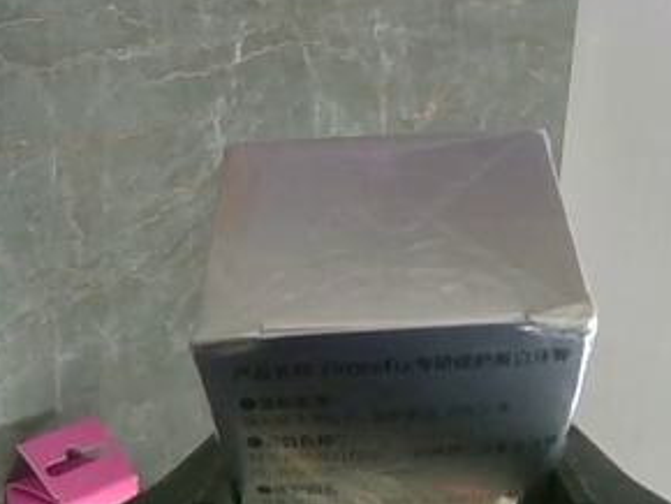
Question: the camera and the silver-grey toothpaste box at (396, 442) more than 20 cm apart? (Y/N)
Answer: N.

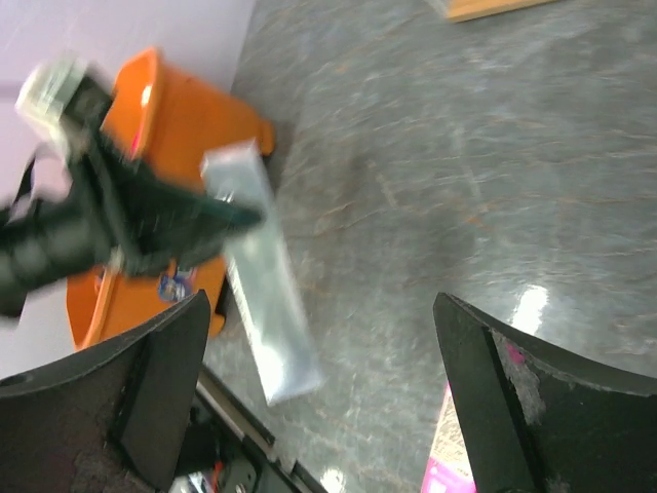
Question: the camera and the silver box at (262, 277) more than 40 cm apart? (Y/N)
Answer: N.

